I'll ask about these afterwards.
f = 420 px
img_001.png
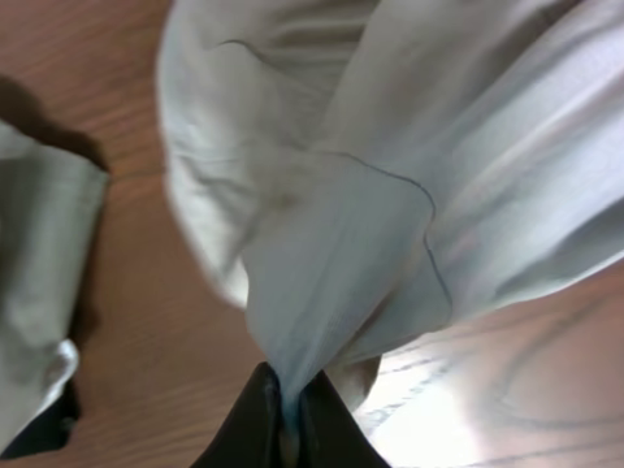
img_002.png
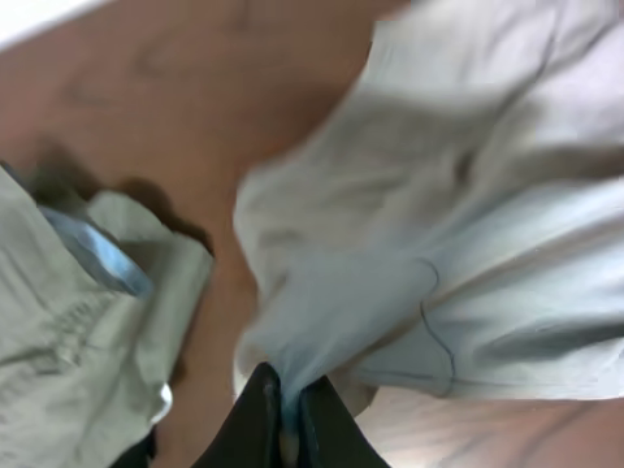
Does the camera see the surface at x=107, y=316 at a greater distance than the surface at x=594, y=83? no
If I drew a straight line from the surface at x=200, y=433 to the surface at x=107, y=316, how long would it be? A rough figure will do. Best guess: 16 cm.
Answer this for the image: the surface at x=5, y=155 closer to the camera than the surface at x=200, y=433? no
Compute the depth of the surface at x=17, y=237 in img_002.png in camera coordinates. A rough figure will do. Somewhere near 31 cm.
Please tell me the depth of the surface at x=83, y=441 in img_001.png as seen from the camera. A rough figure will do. 30 cm from the camera.
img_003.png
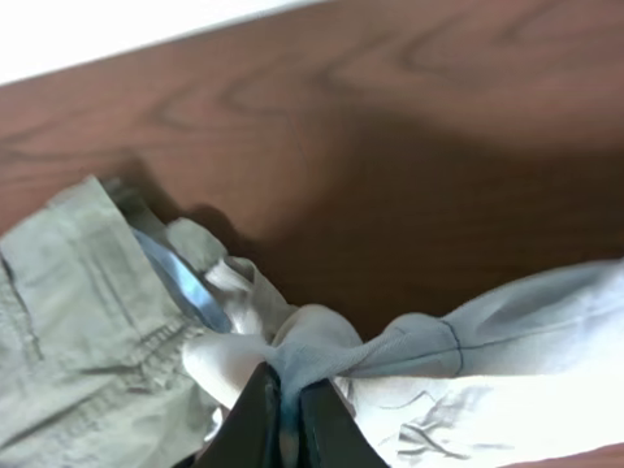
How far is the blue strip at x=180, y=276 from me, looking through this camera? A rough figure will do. Looks like 36 cm.
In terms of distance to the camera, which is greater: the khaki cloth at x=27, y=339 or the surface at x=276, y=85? The surface at x=276, y=85, it's more distant.
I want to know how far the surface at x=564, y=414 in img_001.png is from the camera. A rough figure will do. Roughly 27 cm.
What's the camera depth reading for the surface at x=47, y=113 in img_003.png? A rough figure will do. Approximately 50 cm.
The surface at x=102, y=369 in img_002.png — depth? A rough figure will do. Depth: 26 cm.
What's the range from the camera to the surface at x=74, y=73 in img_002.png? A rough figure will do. About 45 cm.
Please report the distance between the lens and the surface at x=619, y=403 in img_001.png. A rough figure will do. It's about 26 cm away.
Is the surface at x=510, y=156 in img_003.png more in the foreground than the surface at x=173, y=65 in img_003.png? yes
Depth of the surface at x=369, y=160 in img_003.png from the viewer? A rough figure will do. I'd estimate 44 cm.
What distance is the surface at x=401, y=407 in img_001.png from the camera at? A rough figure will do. Somewhere near 28 cm.
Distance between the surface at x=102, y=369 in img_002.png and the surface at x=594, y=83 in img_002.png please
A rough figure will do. Approximately 44 cm.
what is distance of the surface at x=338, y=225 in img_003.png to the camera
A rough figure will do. Somewhere near 43 cm.
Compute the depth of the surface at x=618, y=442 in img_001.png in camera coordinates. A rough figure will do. Around 26 cm.
